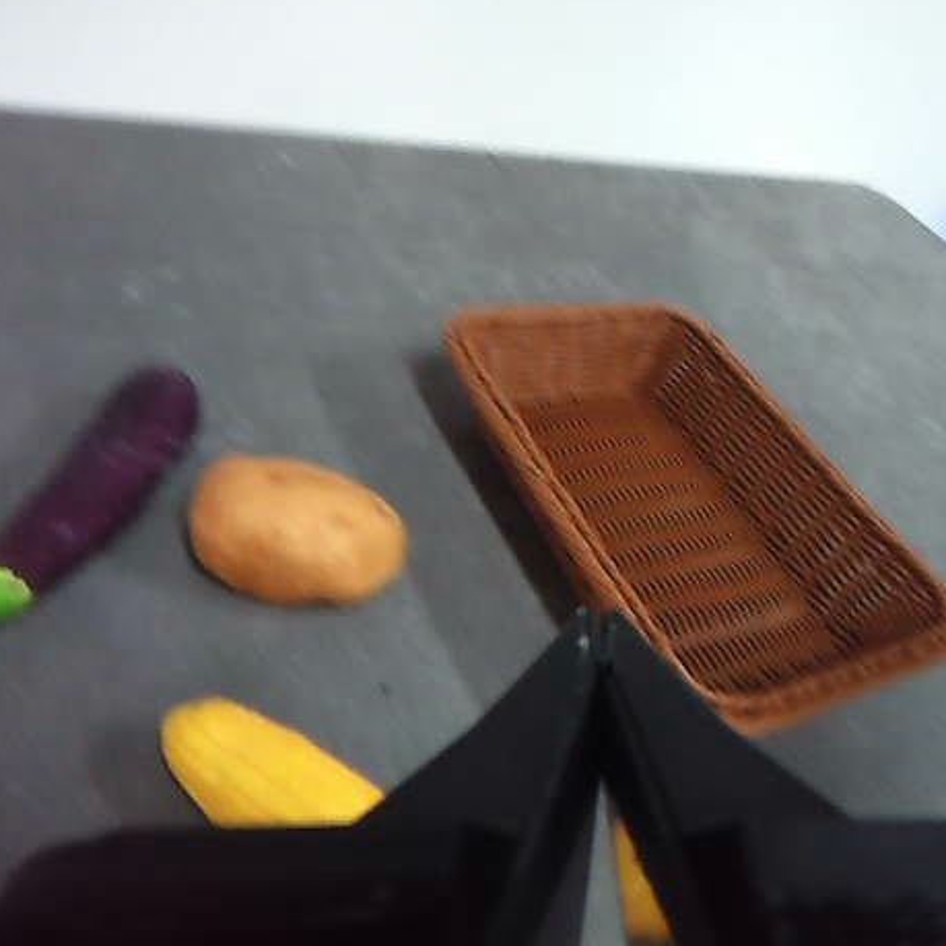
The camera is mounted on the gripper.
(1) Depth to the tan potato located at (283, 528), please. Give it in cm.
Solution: 39.5
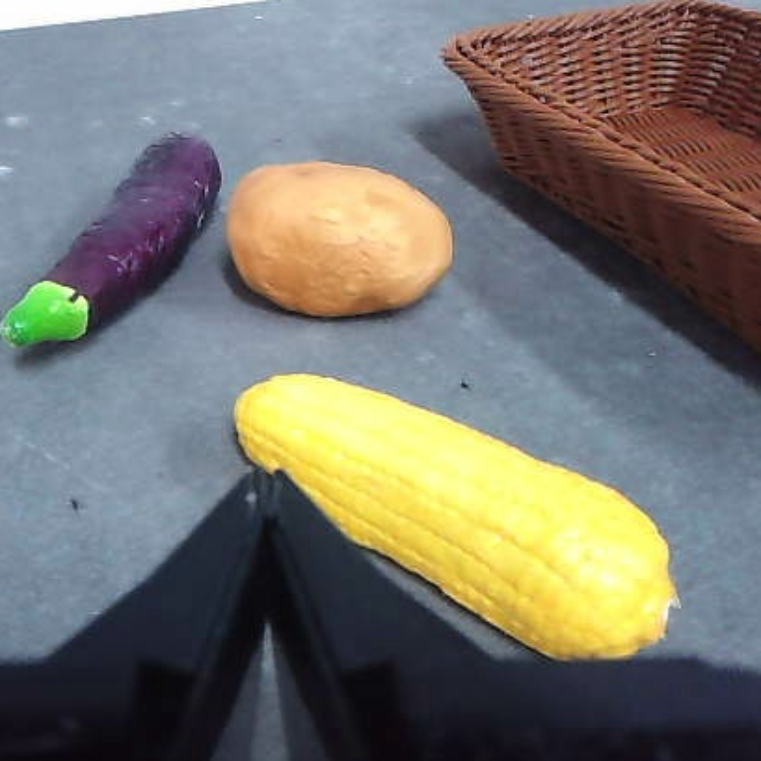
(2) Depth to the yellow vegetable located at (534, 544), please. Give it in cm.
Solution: 20.7
